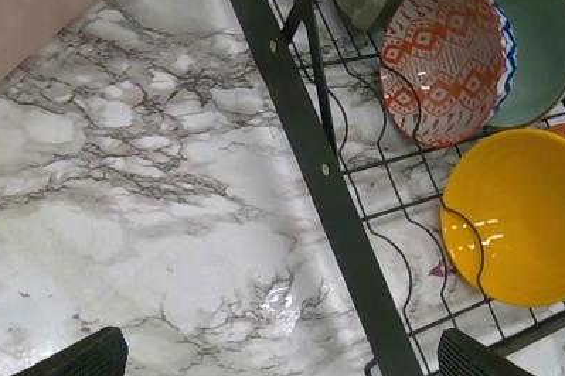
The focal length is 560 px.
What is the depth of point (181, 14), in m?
0.42
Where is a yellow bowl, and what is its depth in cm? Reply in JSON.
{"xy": [535, 200], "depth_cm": 39.4}
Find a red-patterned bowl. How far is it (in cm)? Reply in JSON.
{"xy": [441, 53], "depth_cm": 43.7}
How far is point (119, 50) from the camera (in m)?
0.40
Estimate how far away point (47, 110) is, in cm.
37.3
